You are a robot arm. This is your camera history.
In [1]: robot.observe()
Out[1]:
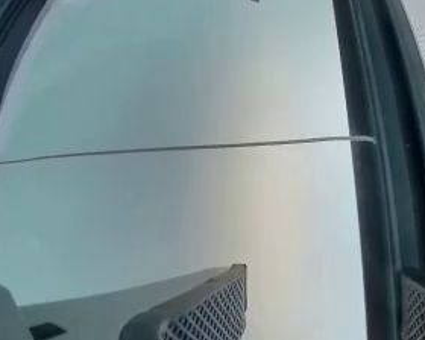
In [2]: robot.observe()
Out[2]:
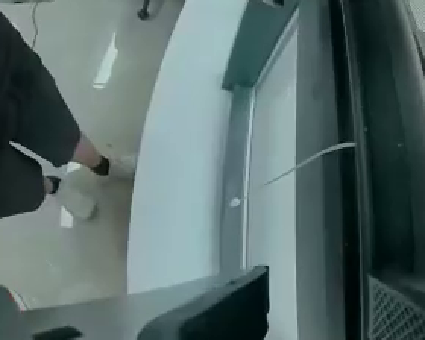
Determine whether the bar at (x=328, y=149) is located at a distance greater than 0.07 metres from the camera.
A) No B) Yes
B)
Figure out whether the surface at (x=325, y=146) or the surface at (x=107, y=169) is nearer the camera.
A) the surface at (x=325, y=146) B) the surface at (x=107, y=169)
A)
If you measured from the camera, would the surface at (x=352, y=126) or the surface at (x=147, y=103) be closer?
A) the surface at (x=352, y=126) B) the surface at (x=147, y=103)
A)
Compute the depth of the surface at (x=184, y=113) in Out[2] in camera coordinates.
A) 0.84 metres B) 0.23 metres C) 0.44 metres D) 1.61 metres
A)
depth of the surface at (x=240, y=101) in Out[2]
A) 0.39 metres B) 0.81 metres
B)
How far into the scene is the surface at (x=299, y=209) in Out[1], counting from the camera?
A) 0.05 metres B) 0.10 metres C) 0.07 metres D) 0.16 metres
D)
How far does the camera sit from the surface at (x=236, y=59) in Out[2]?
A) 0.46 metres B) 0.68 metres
B)
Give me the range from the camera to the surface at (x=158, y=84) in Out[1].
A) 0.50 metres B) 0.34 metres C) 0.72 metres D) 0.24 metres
D)
